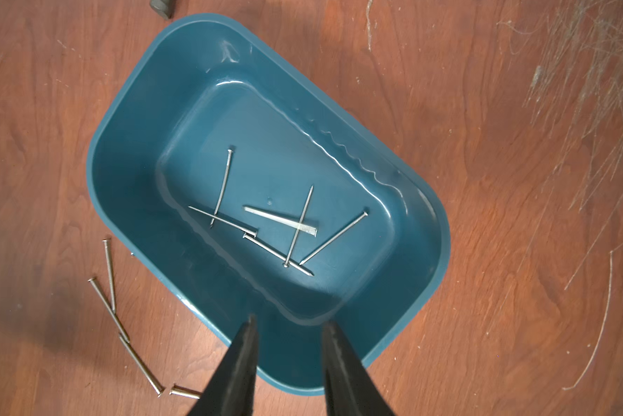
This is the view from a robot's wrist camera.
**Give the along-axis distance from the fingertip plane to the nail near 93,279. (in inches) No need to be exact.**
5 inches

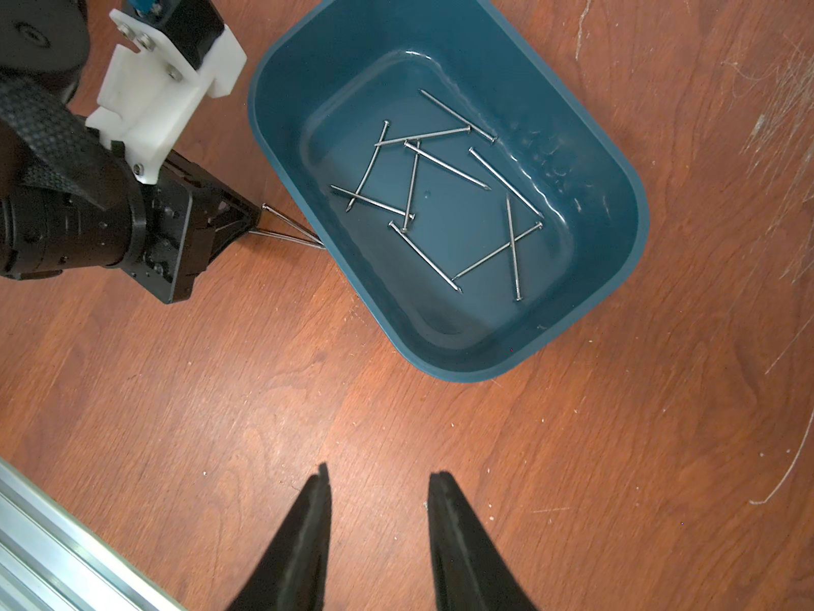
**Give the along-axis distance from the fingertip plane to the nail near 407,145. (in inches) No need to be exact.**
9 inches

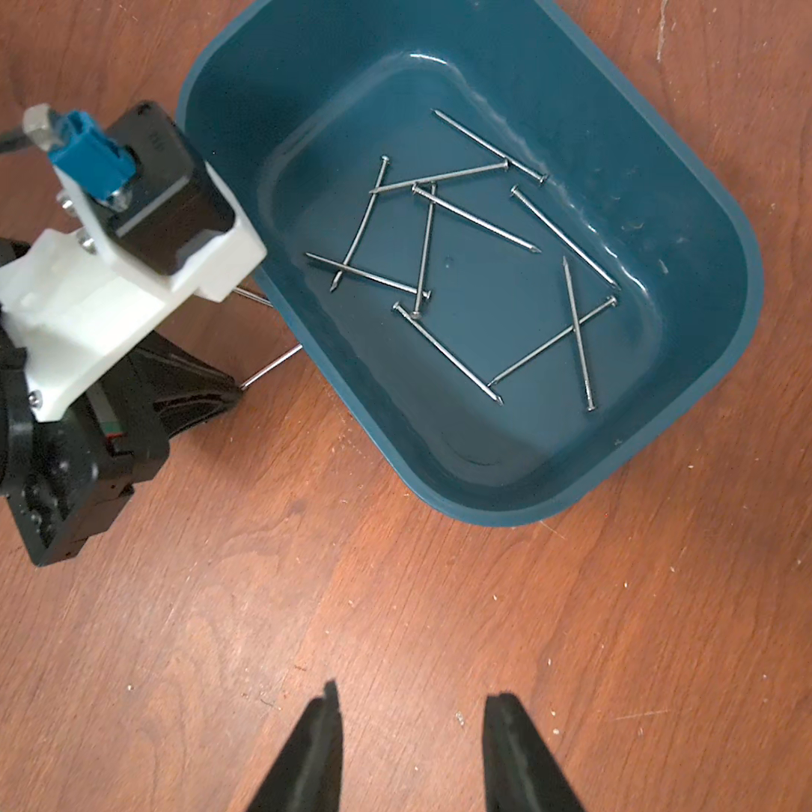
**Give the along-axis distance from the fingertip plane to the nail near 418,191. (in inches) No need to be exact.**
9 inches

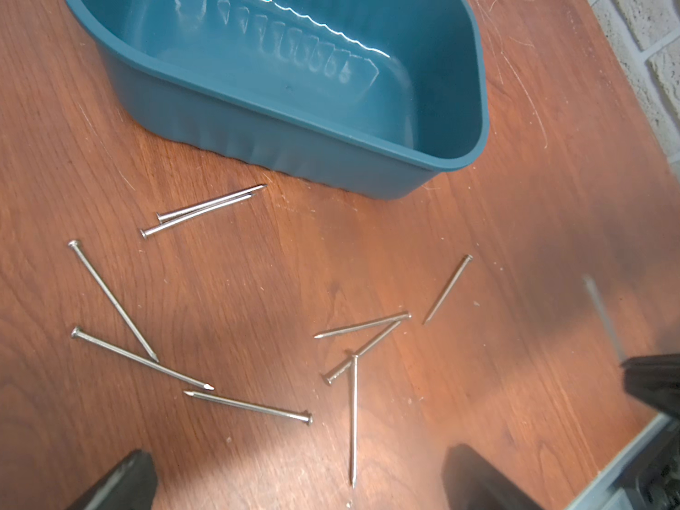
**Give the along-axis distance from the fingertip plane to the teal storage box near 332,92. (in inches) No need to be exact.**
9 inches

